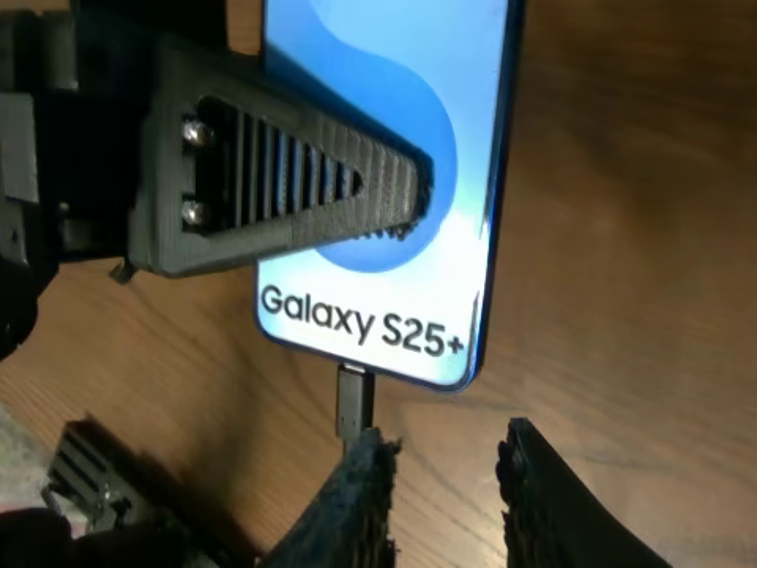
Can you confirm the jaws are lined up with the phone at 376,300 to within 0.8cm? no
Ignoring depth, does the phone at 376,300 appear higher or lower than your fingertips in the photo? higher
